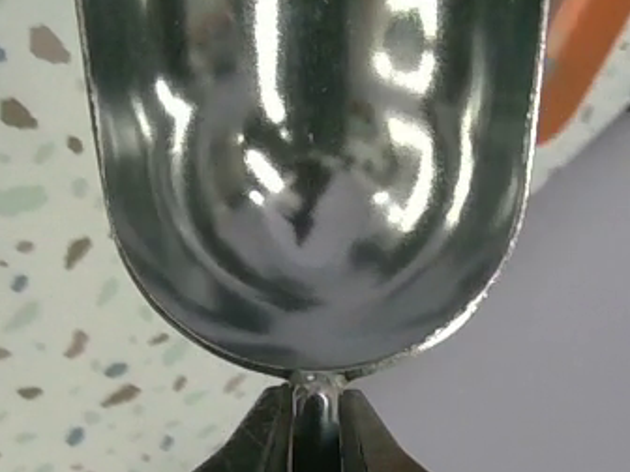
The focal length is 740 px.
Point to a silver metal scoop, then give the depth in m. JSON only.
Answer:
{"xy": [306, 90], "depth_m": 0.114}

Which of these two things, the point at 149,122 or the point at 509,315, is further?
the point at 509,315

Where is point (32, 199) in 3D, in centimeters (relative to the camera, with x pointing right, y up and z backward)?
(-12.6, 1.6, -33.3)

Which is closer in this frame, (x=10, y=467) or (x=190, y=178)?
(x=190, y=178)

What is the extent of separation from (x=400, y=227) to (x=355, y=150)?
0.046ft

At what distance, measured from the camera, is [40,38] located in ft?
0.975

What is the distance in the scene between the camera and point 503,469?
2.012 ft

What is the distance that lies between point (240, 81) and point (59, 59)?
0.220m

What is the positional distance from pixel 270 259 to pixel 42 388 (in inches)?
12.80

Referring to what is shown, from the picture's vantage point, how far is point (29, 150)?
0.319 m

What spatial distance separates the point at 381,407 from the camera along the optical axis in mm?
664

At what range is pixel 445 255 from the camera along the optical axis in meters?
0.119

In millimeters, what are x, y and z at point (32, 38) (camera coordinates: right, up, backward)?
(-110, 76, -295)

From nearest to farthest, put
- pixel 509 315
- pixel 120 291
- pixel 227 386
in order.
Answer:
pixel 120 291
pixel 227 386
pixel 509 315

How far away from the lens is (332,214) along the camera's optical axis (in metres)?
0.119

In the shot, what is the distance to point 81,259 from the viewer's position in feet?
1.217

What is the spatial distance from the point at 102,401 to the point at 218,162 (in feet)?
1.188

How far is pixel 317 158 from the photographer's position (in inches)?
4.63
